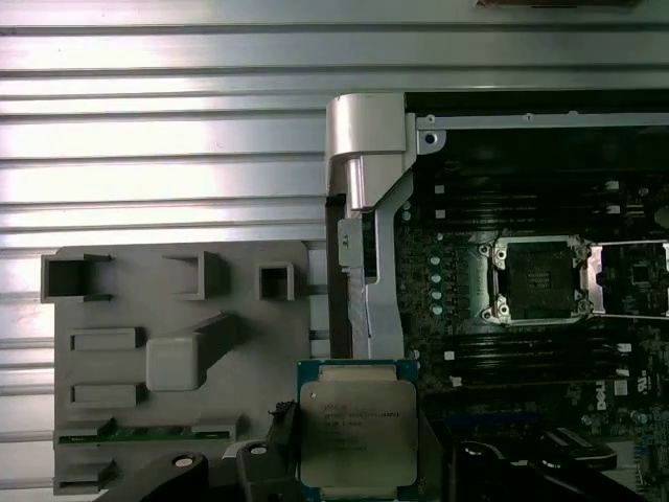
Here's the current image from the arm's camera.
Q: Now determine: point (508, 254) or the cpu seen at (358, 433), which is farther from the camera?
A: Point (508, 254).
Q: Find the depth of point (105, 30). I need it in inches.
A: 14.6 in.
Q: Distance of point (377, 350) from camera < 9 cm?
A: No.
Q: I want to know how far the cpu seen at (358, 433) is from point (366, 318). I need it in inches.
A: 2.7 in.
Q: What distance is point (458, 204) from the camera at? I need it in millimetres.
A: 351 mm.
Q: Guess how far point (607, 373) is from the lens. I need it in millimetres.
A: 340 mm.
